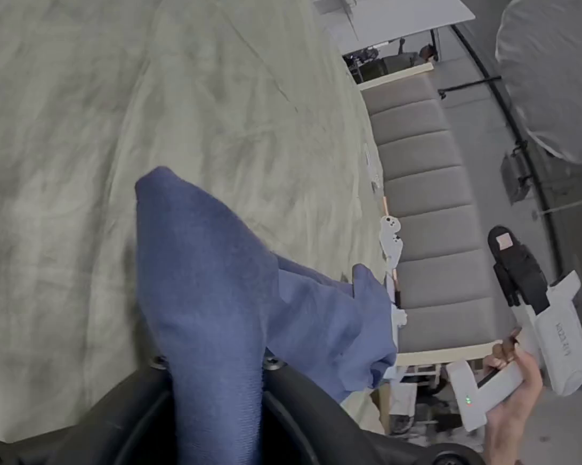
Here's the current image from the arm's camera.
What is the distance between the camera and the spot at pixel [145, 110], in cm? 11.8 centimeters.
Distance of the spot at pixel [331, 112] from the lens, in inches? 21.2 inches.
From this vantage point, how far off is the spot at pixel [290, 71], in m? 0.346 meters.
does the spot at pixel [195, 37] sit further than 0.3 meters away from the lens No.
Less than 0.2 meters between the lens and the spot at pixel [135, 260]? Yes.
